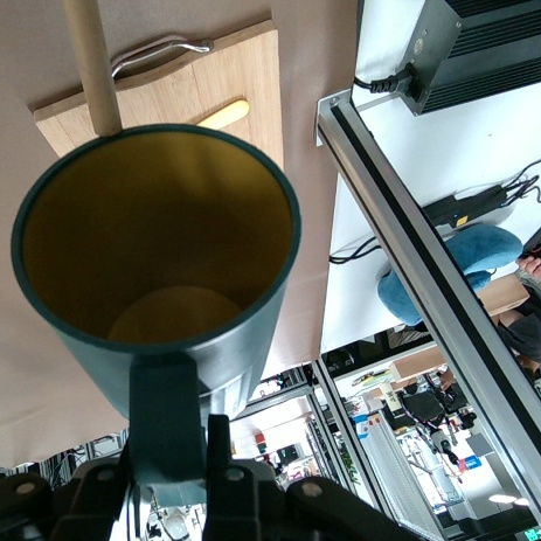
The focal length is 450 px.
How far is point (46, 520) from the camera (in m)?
0.107
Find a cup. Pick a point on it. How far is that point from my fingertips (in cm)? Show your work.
Where the fingertips would meet: pixel (180, 456), depth ≈ 16.4 cm
Cup: pixel (153, 258), depth ≈ 17.1 cm
Ahead = object depth - fingertip depth = 17.1 - 16.4 = 0.7 cm
Right of the fingertips ≈ -1.1 cm
Down from the fingertips ≈ -7.2 cm
Distance = √(ahead² + right² + down²) = √(0.7² + (-1.1)² + (-7.2)²) = 7.3 cm
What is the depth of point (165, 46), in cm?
40.0
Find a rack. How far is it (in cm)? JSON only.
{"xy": [91, 60], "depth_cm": 12.5}
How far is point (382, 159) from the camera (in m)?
0.493
